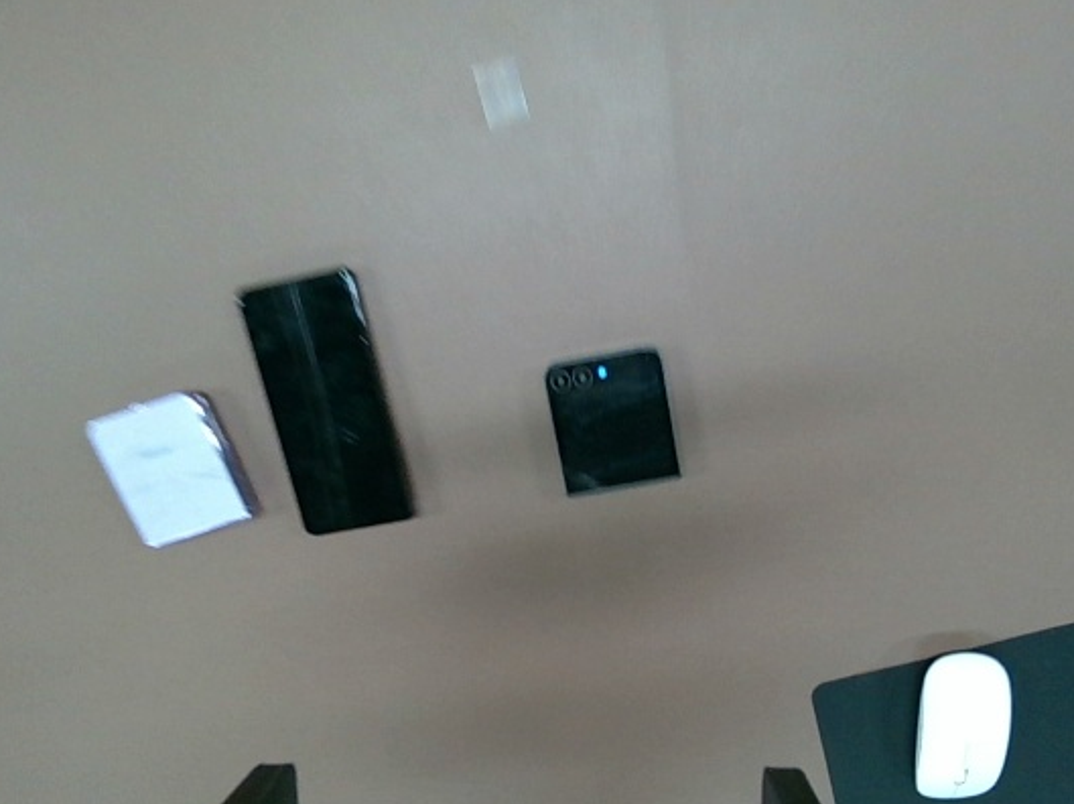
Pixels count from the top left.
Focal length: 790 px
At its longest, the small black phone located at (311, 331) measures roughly 15.4cm.
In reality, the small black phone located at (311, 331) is 7.0cm wide.
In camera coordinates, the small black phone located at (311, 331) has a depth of 46.6cm.
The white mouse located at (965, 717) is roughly 5.9cm across.
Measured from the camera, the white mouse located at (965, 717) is 51.6cm away.
